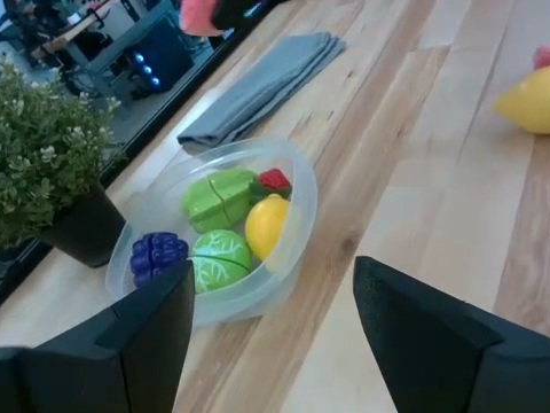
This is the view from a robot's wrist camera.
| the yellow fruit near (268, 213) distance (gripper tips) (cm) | 16.1 |
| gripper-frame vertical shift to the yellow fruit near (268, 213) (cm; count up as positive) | -3.9 |
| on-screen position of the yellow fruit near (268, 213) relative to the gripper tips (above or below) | above |
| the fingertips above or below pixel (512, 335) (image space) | above |
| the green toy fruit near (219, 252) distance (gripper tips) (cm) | 15.7 |
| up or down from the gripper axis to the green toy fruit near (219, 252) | down |
